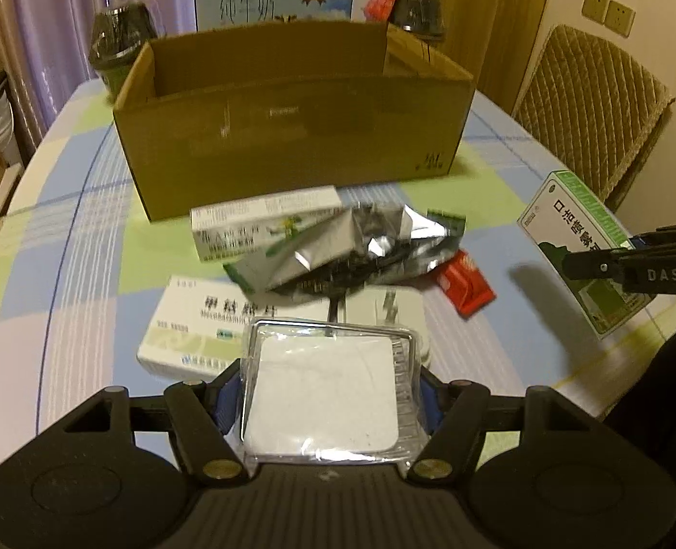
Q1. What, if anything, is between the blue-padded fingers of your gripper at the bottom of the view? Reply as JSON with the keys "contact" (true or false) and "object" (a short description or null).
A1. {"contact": true, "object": "clear plastic box with something white inside"}

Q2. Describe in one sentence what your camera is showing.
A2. A table with a checked cloth holds an open cardboard box, several white cartons, a shiny silver pouch and a small red packet, with a quilted chair back behind it on the right.

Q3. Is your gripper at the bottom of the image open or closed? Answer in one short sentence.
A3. It is closed as far as it can go, with its fingers held apart by what is between them.

Q4. does the open cardboard box at [287, 122] sit closer to the lens than pixel [219, 20] does
A4. yep

Q5. Estimate depth: the foil pouch at [354, 257].
A5. 25.9 centimeters

Q6. farther from camera: pixel [201, 467] than pixel [432, 254]?
A6. nope

